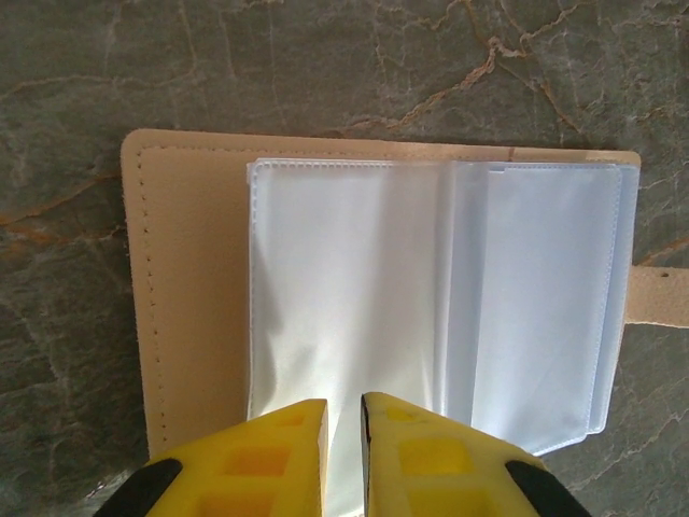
**Question:** Can you see the strap?
**Answer:** Yes.

**Question:** From where this photo was taken, how far away is the holder at <184, 303>? In centimetres, please. Not visible? Then just say 'can't see it'.
**Answer:** I'd estimate 9.0 cm.

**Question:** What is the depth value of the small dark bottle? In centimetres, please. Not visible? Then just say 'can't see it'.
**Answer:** can't see it

